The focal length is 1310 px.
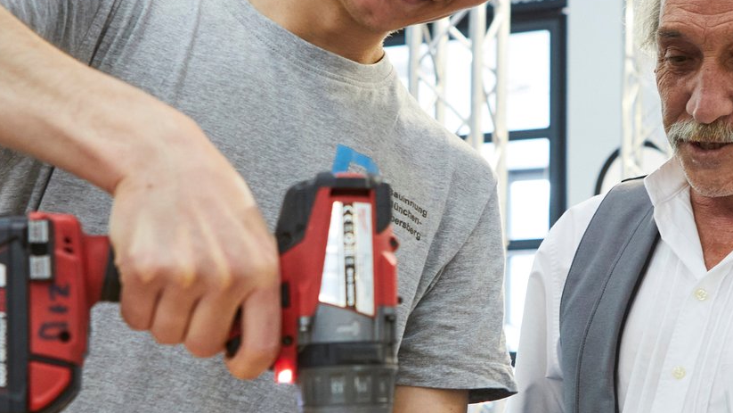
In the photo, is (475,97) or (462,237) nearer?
(462,237)

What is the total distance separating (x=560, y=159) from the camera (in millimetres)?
8618

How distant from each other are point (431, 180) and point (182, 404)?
17.1 inches

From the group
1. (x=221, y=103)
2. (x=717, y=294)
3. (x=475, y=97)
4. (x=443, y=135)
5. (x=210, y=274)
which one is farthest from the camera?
(x=475, y=97)

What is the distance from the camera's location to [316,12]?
1.55m

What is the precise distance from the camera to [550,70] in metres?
8.76

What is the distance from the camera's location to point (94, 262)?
112 centimetres

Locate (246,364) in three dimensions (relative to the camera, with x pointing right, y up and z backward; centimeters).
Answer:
(-10, -13, -108)

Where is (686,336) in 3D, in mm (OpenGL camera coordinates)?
(525, -214, -2116)

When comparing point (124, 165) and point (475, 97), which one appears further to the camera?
point (475, 97)

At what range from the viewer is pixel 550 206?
8.75 metres

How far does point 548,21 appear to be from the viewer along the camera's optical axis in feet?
29.0

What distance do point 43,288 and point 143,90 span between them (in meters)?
0.32

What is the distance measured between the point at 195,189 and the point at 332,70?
517 mm

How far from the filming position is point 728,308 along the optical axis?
2.12 metres

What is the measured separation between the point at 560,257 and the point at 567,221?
112 millimetres

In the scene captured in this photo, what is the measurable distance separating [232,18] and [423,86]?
3838 millimetres

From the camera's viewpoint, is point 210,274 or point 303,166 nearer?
point 210,274

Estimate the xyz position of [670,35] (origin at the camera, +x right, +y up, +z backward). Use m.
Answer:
(0.55, 0.31, -2.33)

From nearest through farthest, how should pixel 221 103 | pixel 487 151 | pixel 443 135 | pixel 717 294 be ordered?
pixel 221 103 → pixel 443 135 → pixel 717 294 → pixel 487 151

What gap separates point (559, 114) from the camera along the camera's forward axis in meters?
8.67

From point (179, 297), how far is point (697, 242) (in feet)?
4.60

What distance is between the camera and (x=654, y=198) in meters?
2.33
